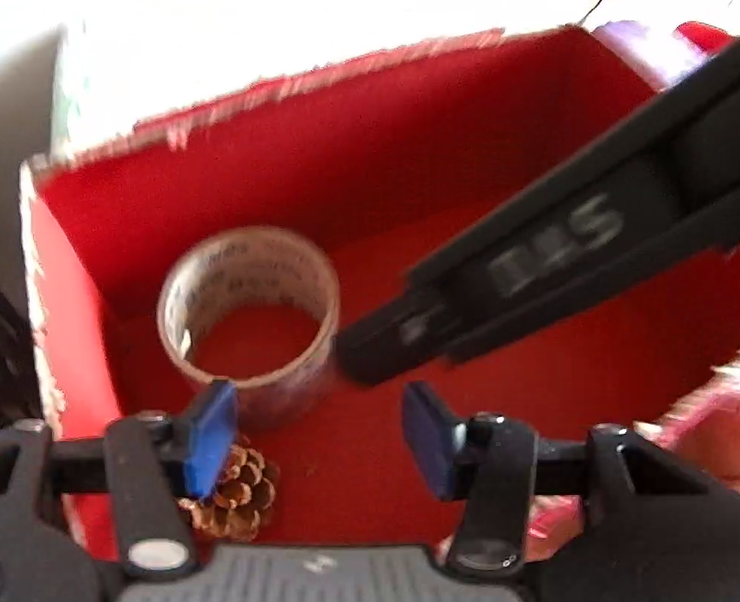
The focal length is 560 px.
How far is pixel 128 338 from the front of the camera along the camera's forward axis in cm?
28.9

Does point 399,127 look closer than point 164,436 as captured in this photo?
No

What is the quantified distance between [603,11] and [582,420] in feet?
1.527

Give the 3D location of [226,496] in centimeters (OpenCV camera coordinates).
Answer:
(-6.0, 8.5, 22.4)

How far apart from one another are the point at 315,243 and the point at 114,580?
0.268 m

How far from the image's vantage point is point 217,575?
58mm

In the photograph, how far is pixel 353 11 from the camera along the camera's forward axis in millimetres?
478

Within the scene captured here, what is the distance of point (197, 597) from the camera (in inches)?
2.15

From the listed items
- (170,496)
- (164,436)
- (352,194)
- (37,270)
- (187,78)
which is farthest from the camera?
(187,78)

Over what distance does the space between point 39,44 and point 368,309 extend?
0.484m

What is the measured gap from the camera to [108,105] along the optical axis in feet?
1.314

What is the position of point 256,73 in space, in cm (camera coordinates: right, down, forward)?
(-9.2, -18.7, 42.5)

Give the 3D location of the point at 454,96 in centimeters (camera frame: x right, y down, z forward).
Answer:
(4.4, -10.3, 26.6)

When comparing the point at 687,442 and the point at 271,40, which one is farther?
the point at 271,40

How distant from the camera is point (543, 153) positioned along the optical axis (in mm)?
338

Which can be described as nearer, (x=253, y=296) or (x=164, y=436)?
(x=164, y=436)

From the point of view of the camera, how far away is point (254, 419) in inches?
10.07

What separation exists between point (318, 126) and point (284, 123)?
1.8 cm

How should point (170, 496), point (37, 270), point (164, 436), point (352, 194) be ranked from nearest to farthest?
point (170, 496), point (164, 436), point (37, 270), point (352, 194)

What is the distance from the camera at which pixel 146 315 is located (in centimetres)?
29.6

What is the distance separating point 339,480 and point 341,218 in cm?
14.1

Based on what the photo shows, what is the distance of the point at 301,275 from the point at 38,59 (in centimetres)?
47.0

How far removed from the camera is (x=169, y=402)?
27.4cm
